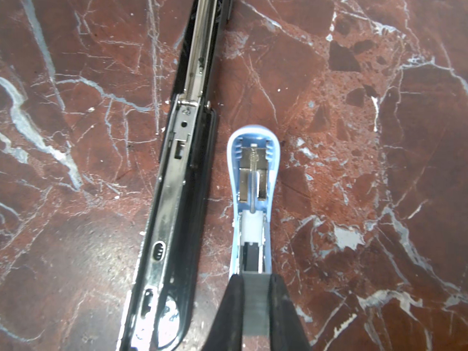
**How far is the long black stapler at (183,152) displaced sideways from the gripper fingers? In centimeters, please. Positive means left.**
4.2

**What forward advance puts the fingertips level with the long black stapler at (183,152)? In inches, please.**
2.5

